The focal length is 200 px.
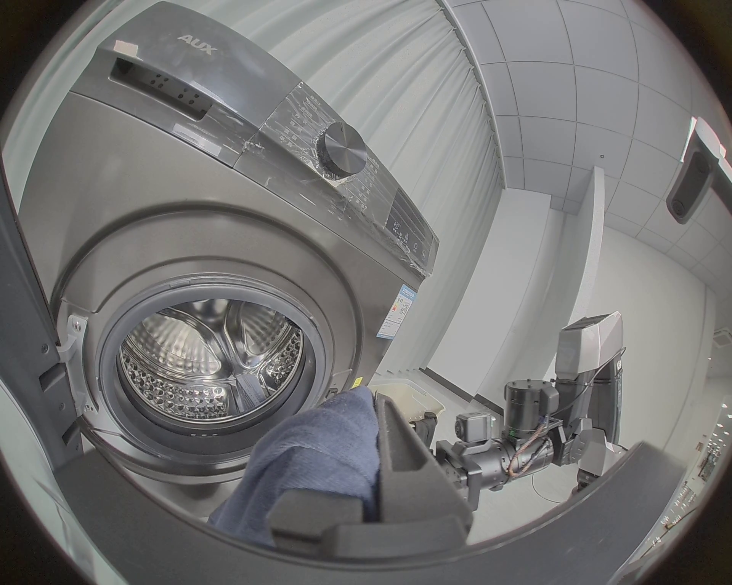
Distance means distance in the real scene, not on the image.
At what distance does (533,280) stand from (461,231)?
1.294 meters

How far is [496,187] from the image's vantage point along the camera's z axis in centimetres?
216.3

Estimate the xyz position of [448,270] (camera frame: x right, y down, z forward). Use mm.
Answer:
(800, -193, 1809)

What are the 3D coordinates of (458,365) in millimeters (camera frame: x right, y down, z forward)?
(1133, 913, 2178)

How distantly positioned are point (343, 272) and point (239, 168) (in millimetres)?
171

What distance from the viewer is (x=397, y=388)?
90.1 centimetres

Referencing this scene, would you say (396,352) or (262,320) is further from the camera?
(396,352)

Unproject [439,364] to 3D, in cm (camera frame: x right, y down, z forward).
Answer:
(92.6, 92.5, 230.8)

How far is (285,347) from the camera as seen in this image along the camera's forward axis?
57.5 centimetres

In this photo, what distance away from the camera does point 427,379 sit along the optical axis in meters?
2.245

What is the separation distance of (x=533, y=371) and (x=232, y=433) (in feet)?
9.274

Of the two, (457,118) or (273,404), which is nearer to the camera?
(273,404)

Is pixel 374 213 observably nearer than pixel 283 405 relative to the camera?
Yes

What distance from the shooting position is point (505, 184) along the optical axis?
2288 mm

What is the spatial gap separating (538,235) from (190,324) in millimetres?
3234

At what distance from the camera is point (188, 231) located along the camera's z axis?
0.449ft

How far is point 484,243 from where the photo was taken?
236.7 centimetres

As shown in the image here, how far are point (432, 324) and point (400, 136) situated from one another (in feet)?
5.647

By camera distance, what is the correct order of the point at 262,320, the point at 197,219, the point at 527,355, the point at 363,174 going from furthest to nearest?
1. the point at 527,355
2. the point at 262,320
3. the point at 363,174
4. the point at 197,219

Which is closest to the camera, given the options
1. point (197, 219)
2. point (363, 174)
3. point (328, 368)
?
point (197, 219)

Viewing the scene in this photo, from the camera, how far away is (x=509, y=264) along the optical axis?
84.24 inches

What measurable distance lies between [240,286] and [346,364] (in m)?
0.235

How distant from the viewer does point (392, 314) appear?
37.7 centimetres
